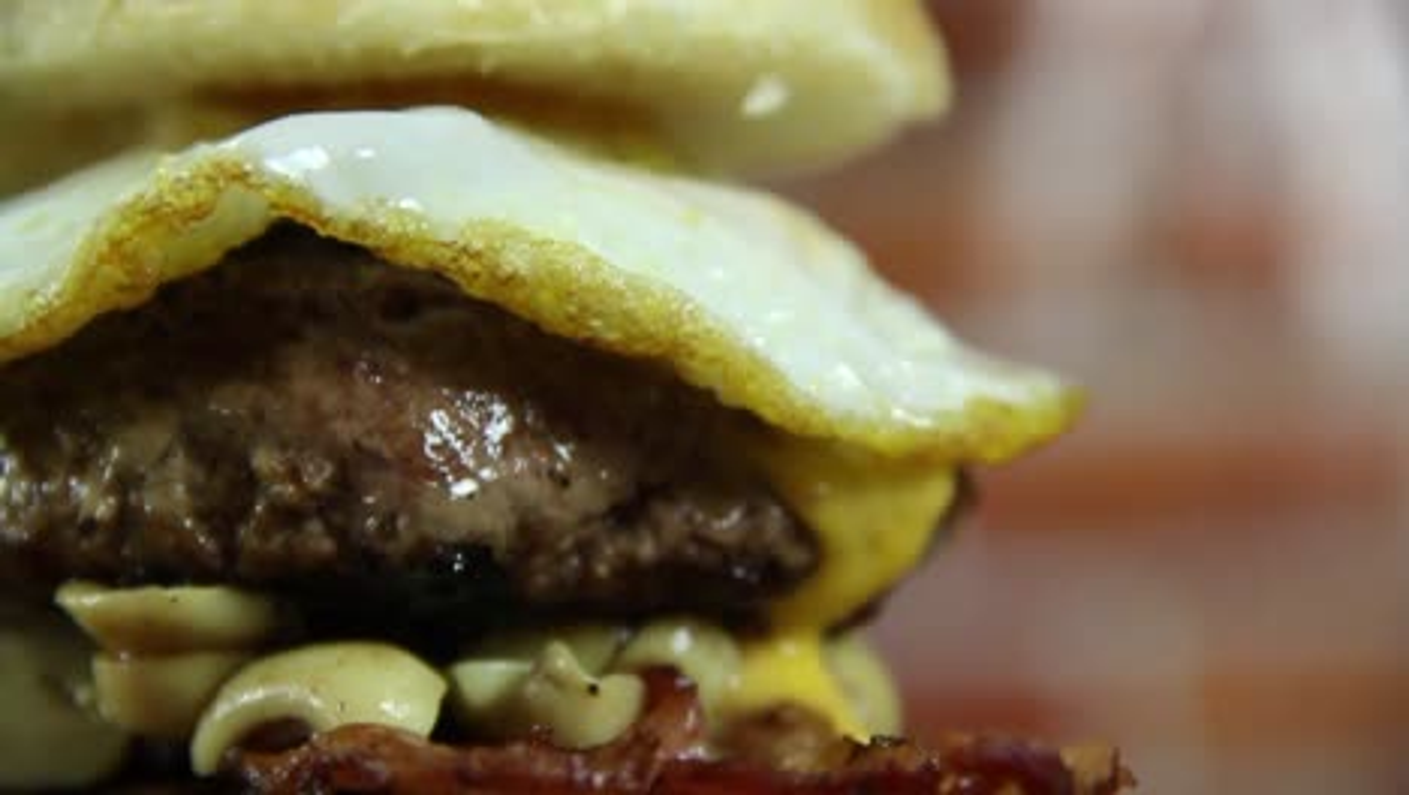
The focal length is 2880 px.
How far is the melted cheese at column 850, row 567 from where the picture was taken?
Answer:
9.2 inches
